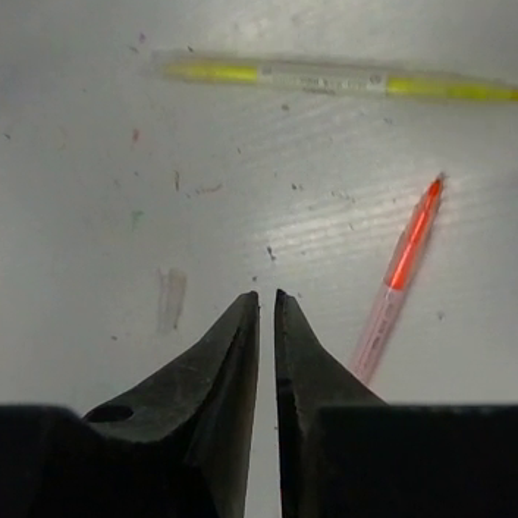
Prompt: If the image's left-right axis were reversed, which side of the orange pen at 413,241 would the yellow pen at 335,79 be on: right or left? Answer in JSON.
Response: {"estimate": "right"}

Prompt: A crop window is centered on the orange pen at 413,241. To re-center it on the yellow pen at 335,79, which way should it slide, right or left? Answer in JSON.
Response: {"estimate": "left"}

